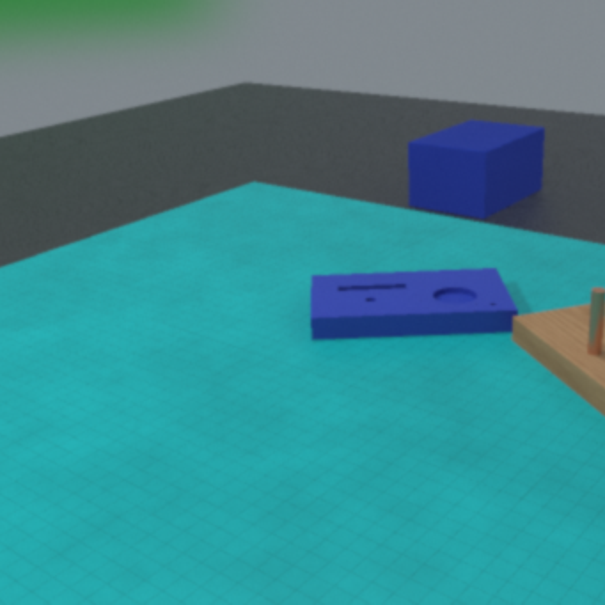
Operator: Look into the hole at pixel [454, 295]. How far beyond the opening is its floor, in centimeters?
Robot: about 0.5 centimetres
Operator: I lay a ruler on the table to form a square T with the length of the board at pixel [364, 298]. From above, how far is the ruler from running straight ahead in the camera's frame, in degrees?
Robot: about 1 degree
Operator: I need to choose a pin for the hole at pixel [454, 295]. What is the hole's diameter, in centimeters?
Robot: about 3.5 centimetres
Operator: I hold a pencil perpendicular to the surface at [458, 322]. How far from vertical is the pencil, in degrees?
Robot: about 89 degrees
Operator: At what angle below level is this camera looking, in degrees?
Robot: about 22 degrees
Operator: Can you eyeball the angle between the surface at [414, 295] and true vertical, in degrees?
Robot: about 89 degrees
